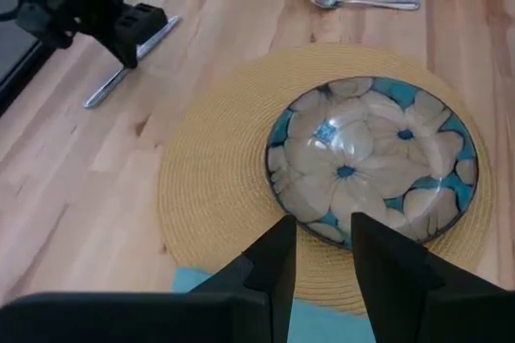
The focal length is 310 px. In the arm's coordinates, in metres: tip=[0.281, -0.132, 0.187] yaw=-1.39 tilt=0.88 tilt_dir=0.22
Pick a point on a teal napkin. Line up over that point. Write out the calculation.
Teal napkin: pixel (321, 325)
Spot straight below the gripper: (318, 303)
Gap right in the picture ~ 0.002 m
Gap up in the picture ~ -0.019 m
Picture right, in the arm's axes = (cos(yaw), sin(yaw)) = (cos(-1.39), sin(-1.39)) = (0.180, -0.984)
Picture up, in the arm's axes = (-sin(yaw), cos(yaw)) = (0.984, 0.180)
Move = gap right * picture right + gap up * picture up = 0.002 * (0.180, -0.984) + (-0.019) * (0.984, 0.180) = (-0.018, -0.005) m
New position = tip + move = (0.281, -0.132) + (-0.018, -0.005) = (0.263, -0.137) m
Length of the move = sqrt((-0.018)**2 + (-0.005)**2) = 0.019 m
Already lined up (within 0.02 m)? 0.019 < 0.02, so yes
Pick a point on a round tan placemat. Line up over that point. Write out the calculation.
Round tan placemat: pixel (219, 209)
Spot straight below the gripper: (318, 303)
Gap right in the picture ~ -0.103 m
Gap up in the picture ~ 0.098 m
Picture right, in the arm's axes = (cos(yaw), sin(yaw)) = (cos(-1.39), sin(-1.39)) = (0.180, -0.984)
Picture up, in the arm's axes = (-sin(yaw), cos(yaw)) = (0.984, 0.180)
Move = gap right * picture right + gap up * picture up = -0.103 * (0.180, -0.984) + 0.098 * (0.984, 0.180) = (0.078, 0.119) m
New position = tip + move = (0.281, -0.132) + (0.078, 0.119) = (0.359, -0.013) m
Length of the move = sqrt(0.078**2 + 0.119**2) = 0.142 m
Already lined up (within 0.02 m)? 0.142 >= 0.02, so no
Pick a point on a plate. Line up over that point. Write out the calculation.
Plate: pixel (372, 153)
Spot straight below the gripper: (318, 303)
Gap right in the picture ~ 0.064 m
Gap up in the picture ~ 0.152 m
Picture right, in the arm's axes = (cos(yaw), sin(yaw)) = (cos(-1.39), sin(-1.39)) = (0.180, -0.984)
Picture up, in the arm's axes = (-sin(yaw), cos(yaw)) = (0.984, 0.180)
Move = gap right * picture right + gap up * picture up = 0.064 * (0.180, -0.984) + 0.152 * (0.984, 0.180) = (0.161, -0.036) m
New position = tip + move = (0.281, -0.132) + (0.161, -0.036) = (0.442, -0.168) m
Length of the move = sqrt(0.161**2 + (-0.036)**2) = 0.165 m
Already lined up (within 0.02 m)? 0.165 >= 0.02, so no
